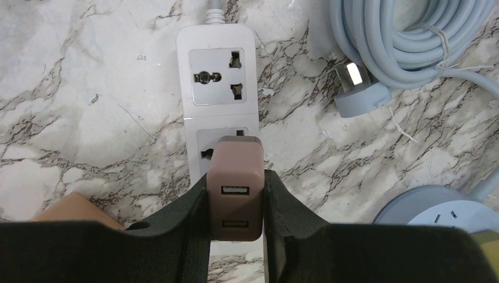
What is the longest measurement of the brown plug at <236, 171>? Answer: 53 mm
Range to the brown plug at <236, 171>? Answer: 109 mm
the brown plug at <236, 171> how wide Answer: 24 mm
